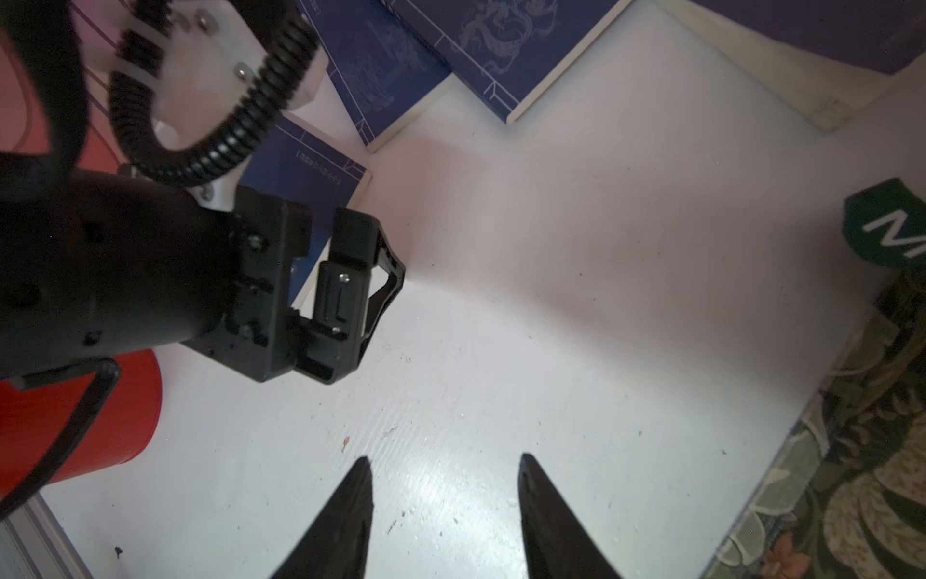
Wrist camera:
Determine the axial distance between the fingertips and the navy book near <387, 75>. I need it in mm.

211

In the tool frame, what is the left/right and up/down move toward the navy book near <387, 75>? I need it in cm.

left: 4.7, up: 11.2

